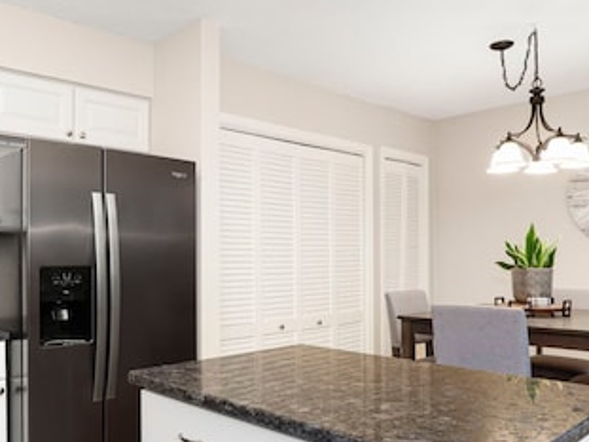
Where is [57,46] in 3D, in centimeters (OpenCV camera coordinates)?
(-123, -89, 290)

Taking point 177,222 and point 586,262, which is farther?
point 586,262

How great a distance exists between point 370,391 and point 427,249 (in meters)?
3.93

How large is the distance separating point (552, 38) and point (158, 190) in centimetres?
237

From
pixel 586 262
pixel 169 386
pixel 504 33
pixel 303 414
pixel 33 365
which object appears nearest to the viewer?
pixel 303 414

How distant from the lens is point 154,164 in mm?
2717

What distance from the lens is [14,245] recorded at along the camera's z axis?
7.60 feet

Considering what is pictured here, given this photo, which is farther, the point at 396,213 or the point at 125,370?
the point at 396,213

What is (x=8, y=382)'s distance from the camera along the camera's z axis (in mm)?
2315

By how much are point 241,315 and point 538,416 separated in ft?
7.85

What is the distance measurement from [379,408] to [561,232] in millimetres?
3820

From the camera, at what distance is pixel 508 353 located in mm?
2424

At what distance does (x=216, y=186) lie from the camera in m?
3.05

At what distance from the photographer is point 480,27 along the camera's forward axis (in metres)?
3.27

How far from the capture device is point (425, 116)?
5205 mm

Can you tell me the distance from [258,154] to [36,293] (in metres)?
1.82

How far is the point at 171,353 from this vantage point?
8.93 feet

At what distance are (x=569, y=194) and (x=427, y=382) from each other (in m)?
3.50

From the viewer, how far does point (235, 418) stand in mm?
1239

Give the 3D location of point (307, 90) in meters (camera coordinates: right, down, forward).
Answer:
(0.07, -0.91, 4.16)

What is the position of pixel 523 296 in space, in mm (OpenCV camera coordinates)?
(1211, 420, 3240)

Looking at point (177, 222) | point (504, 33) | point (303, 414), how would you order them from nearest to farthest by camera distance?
1. point (303, 414)
2. point (177, 222)
3. point (504, 33)

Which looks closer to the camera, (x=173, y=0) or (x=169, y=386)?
(x=169, y=386)
